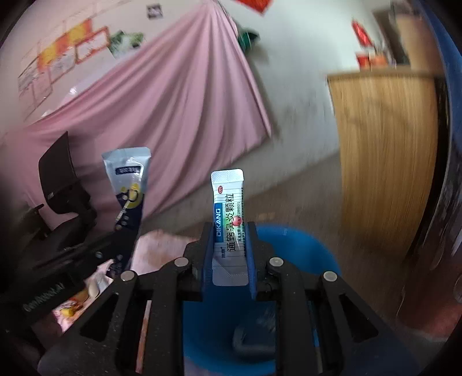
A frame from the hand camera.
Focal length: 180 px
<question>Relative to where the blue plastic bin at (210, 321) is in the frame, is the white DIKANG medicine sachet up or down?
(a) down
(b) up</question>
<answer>(b)</answer>
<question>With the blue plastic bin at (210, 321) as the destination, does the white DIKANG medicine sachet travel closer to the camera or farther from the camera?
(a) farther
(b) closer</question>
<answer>(a)</answer>
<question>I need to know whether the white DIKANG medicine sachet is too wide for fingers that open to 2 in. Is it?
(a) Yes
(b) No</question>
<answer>(b)</answer>
